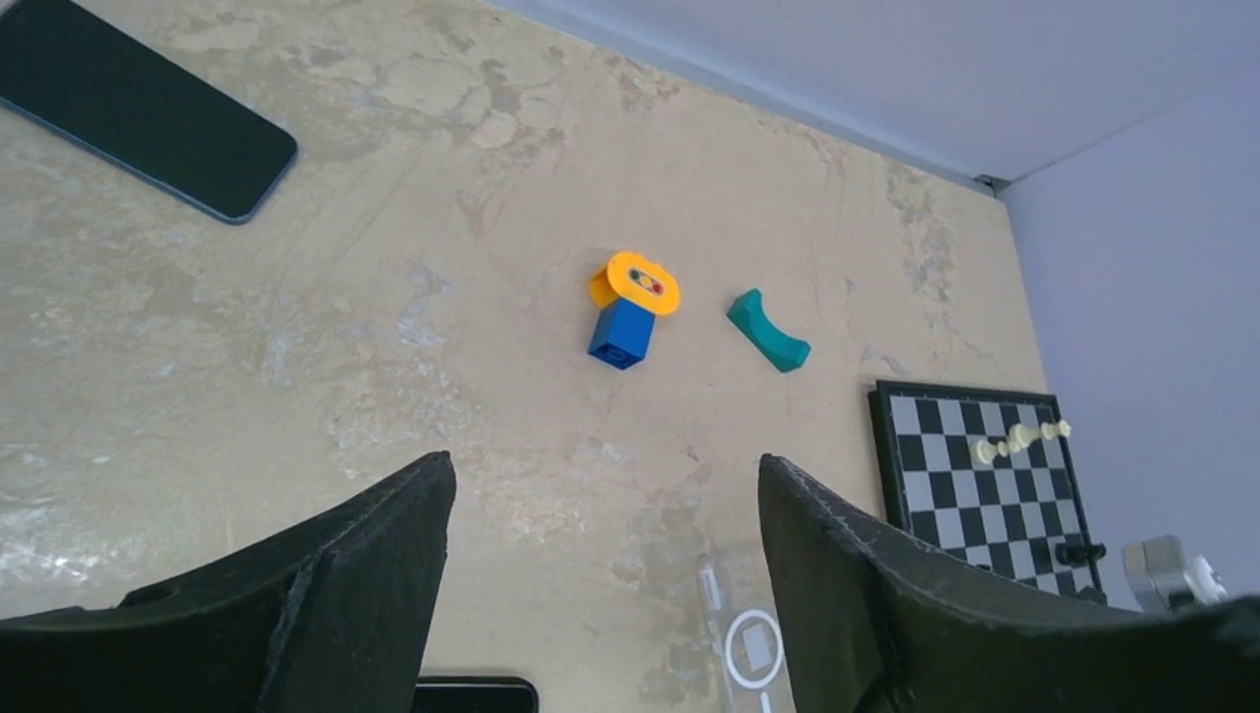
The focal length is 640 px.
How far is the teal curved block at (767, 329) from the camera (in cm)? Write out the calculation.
Real size ≈ 7.8 cm
Opposite edges: (738, 298), (800, 364)
Size in the image = √((800 - 738)² + (364 - 298)²) = 91 px
Distance = focal length × real size / size in the image = 640 × 7.8 / 91 = 54.9 cm
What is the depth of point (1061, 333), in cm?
80.0
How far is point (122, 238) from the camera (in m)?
0.34
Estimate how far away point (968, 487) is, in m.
0.62
